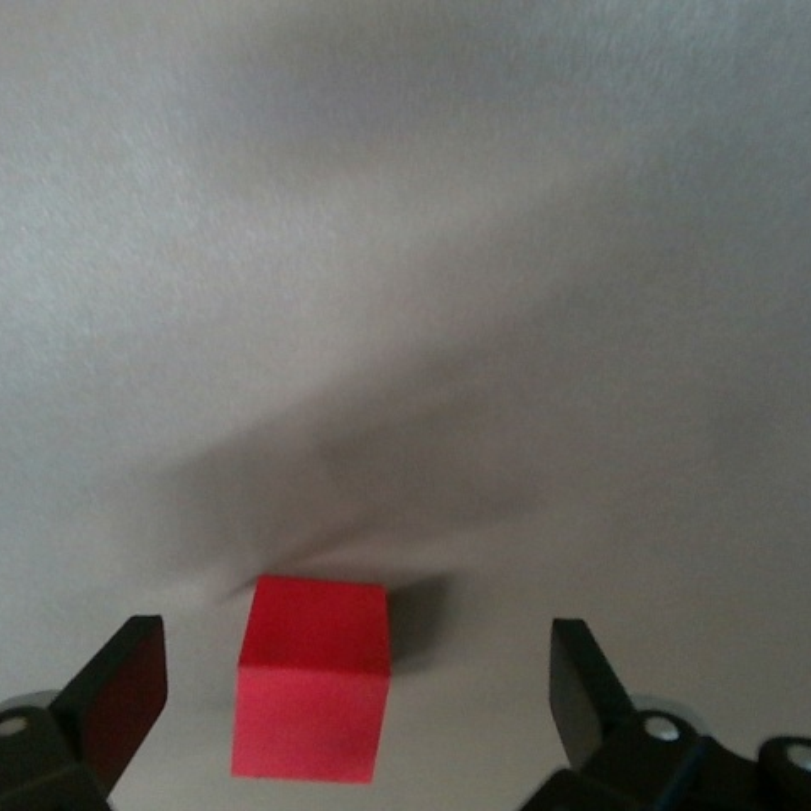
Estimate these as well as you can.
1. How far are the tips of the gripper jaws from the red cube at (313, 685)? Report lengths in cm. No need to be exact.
Approximately 2 centimetres.
